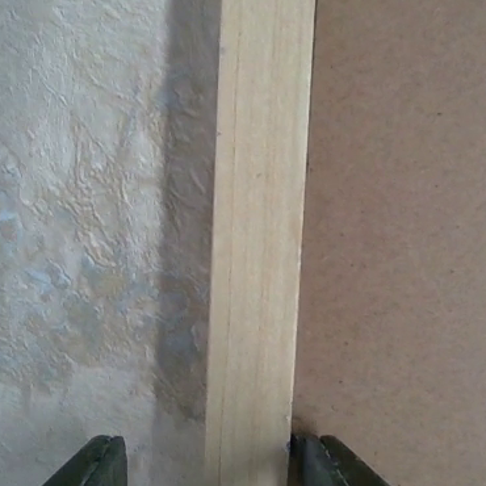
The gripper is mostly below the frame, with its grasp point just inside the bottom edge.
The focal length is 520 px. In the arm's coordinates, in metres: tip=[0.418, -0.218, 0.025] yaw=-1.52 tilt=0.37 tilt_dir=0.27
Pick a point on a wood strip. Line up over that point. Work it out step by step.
Wood strip: pixel (265, 1)
Going straight down, the gripper lands at: (215, 467)
Offset right in the image ≈ 0.010 m
Offset up in the image ≈ 0.080 m
Image right, in the arm's axes = (cos(yaw), sin(yaw)) = (cos(-1.52), sin(-1.52)) = (0.051, -0.999)
Image up, in the arm's axes = (-sin(yaw), cos(yaw)) = (0.999, 0.051)
Move = offset right × image right + offset up × image up = 0.010 × (0.051, -0.999) + 0.080 × (0.999, 0.051) = (0.080, -0.006) m
Target = tip + move = (0.418, -0.218) + (0.080, -0.006) = (0.498, -0.224) m
Distance to move = √(0.080² + (-0.006)²) = 0.080 m
Lined up before moving (within 0.02 m)? 0.080 ≥ 0.02, so no
